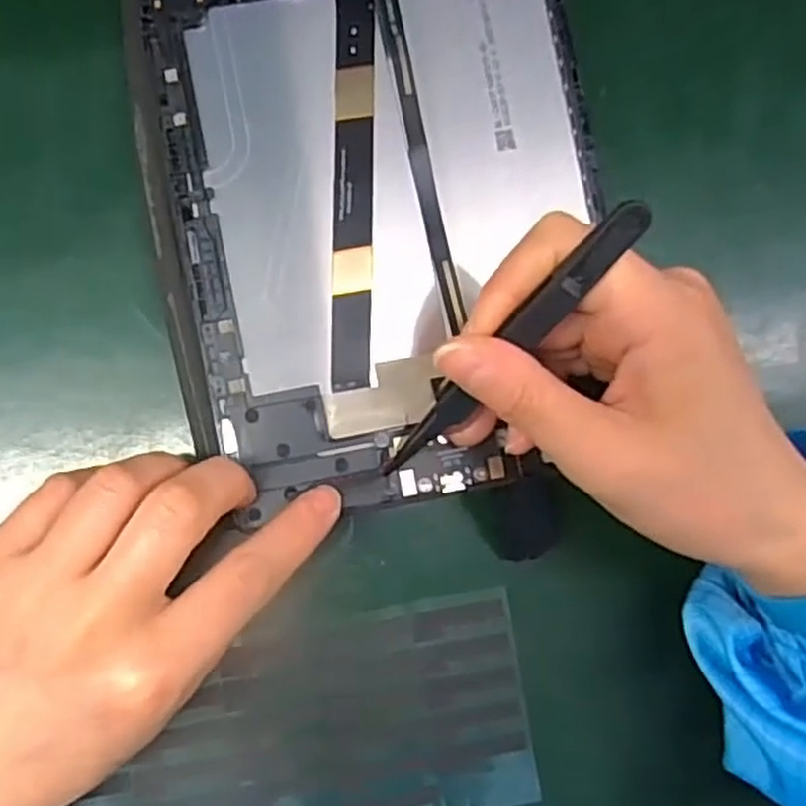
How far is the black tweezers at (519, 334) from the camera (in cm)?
22.7
